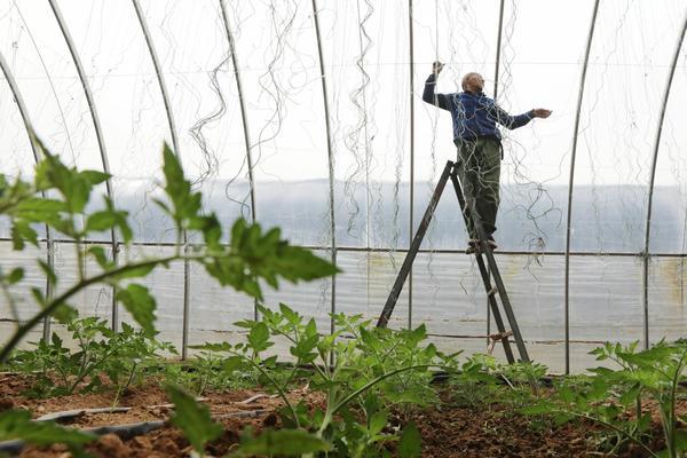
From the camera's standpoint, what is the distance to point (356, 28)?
7.10 metres

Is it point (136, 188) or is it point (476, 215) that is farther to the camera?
point (136, 188)

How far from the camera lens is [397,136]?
7133mm

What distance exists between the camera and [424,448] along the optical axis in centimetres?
261

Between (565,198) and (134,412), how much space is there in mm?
6739

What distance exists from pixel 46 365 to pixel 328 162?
5.34 m

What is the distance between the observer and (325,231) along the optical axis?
7754 mm

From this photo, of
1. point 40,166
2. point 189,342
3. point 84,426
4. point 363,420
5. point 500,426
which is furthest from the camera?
point 189,342

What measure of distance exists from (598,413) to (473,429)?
117cm

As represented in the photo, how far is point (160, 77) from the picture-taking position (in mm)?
7402

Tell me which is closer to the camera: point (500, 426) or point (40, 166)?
point (40, 166)

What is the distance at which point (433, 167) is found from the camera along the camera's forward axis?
671 cm

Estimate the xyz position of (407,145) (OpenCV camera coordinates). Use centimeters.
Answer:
(72, -94, 805)

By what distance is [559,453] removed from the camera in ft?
8.50

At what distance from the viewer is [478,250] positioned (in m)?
5.75

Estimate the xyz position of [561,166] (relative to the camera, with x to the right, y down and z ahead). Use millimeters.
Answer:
(2422, -693, 7887)

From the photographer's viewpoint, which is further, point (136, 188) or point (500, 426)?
point (136, 188)

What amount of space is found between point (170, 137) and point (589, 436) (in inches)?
247

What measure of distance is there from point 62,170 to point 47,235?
850 centimetres

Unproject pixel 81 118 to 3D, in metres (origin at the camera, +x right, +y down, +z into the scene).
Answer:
(-2.90, -1.23, 7.88)

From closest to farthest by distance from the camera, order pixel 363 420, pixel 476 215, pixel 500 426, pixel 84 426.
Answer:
1. pixel 84 426
2. pixel 363 420
3. pixel 500 426
4. pixel 476 215

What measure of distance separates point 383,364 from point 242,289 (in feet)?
4.15

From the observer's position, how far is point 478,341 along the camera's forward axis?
27.5 feet
